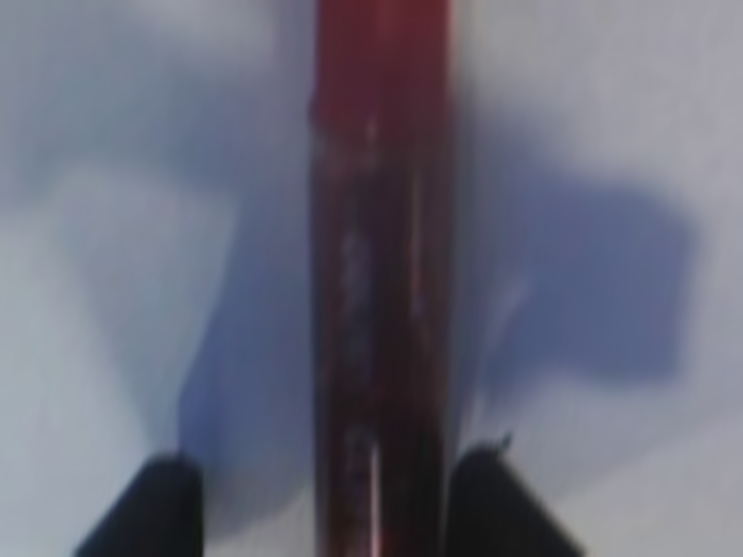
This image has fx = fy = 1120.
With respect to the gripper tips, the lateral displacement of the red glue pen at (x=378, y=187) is 0.005 m right.
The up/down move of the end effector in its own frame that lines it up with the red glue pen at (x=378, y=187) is 0.041 m up.
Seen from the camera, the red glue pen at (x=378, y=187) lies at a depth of 0.102 m.
